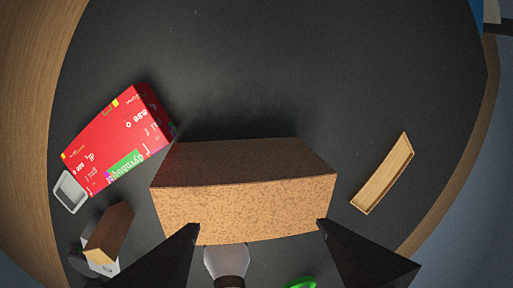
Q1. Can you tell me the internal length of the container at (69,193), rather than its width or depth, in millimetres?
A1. 66mm

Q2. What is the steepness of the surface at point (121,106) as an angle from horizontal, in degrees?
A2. 0°

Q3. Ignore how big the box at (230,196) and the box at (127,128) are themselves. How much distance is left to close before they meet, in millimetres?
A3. 9mm

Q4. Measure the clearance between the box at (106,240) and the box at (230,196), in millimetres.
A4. 92mm

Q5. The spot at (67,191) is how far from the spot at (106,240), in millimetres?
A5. 135mm

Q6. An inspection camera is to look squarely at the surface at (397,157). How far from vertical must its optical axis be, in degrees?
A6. 0°

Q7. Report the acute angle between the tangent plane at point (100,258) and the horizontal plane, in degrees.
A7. 0°

